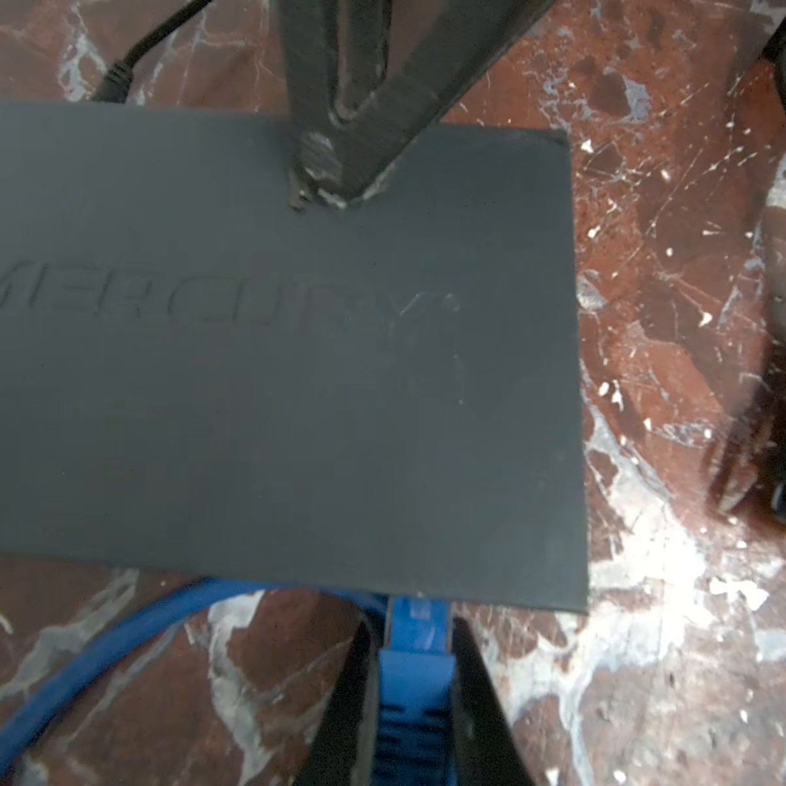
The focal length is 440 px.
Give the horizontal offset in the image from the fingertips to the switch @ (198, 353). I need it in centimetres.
I need to move sideways to line up with the switch @ (198, 353), and the move is 4.5 centimetres left.

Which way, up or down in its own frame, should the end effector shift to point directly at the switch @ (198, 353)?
To aim directly at the switch @ (198, 353), the end effector must shift, in its own frame, up.

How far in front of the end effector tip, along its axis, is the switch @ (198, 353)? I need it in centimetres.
Ignoring sideways offset, the switch @ (198, 353) is ahead of the fingertips along the gripper's axis by 2.6 centimetres.

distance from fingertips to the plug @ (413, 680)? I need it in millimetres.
The gap between the jaw tips and the plug @ (413, 680) is about 20 millimetres.

